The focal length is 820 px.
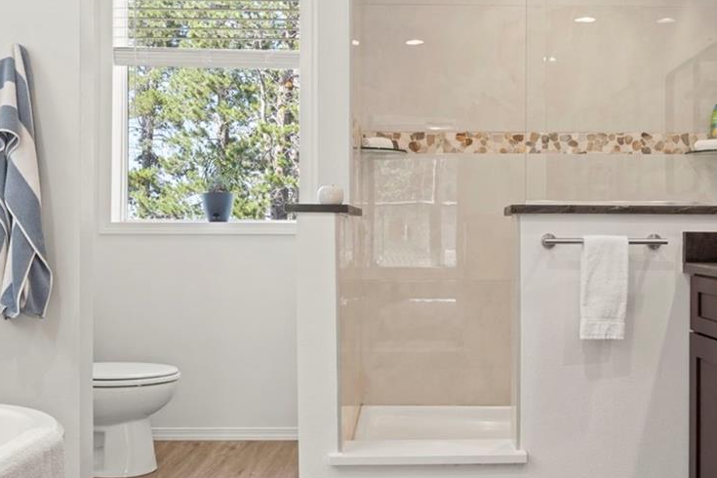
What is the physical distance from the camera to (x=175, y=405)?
4.09 metres

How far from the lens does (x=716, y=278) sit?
2.31 metres

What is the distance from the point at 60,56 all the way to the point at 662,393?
2.22 metres

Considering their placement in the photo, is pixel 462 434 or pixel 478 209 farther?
pixel 478 209

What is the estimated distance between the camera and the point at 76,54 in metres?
2.79

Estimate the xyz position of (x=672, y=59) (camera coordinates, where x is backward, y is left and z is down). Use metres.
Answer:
(-3.30, -1.31, -0.75)

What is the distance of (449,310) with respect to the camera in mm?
3784

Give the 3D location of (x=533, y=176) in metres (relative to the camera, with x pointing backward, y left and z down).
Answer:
(-3.71, -0.81, -0.29)

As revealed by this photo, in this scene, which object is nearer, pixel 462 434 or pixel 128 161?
pixel 462 434

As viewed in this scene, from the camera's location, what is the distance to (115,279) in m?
4.10

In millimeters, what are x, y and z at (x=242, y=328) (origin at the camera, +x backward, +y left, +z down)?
(-4036, 532, 427)

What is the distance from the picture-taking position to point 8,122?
8.83 feet

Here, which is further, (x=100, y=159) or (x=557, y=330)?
(x=100, y=159)

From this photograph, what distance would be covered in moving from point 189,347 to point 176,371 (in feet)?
1.84

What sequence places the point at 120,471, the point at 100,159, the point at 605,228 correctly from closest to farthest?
the point at 605,228
the point at 120,471
the point at 100,159

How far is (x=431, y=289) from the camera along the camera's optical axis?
3798mm

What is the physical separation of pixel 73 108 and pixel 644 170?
6.87 feet

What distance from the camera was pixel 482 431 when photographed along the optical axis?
3042mm

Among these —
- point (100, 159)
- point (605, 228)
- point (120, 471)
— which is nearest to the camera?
point (605, 228)

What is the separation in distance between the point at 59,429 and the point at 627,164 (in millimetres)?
2277

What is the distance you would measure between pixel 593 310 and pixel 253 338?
6.47 ft

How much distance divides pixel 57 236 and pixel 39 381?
473 millimetres

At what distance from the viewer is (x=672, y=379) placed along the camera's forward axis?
2.56 metres
